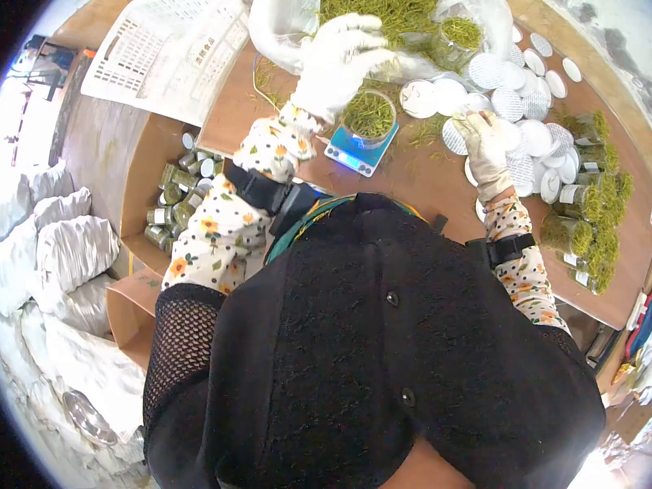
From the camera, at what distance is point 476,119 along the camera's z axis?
0.948ft

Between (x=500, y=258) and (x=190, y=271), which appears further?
(x=500, y=258)

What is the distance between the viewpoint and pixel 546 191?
400 mm

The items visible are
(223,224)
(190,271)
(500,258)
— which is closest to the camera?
(190,271)

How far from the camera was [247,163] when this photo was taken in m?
0.24

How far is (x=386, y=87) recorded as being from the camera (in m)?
0.44

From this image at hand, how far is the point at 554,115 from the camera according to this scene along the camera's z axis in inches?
14.64

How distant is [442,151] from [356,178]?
0.19 metres

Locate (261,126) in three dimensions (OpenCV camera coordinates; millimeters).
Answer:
(-71, -123, 238)

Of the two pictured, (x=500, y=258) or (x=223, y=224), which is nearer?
(x=223, y=224)

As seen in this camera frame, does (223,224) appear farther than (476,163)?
No

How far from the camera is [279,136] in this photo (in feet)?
0.76

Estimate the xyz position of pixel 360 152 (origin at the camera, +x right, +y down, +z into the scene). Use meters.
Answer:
(0.064, -0.179, 0.464)

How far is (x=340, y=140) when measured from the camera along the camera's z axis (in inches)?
18.17

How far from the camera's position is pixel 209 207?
9.74 inches

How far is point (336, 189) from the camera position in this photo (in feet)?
1.64

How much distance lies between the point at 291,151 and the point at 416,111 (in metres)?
0.34

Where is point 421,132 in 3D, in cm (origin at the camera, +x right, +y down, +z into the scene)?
(19.0, -23.1, 44.8)

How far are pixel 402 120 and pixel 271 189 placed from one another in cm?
34.3

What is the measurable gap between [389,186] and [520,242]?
0.27 m

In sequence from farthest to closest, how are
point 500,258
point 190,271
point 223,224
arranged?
point 500,258, point 223,224, point 190,271

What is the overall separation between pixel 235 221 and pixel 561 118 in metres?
0.78

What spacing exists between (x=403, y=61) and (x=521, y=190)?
375 mm
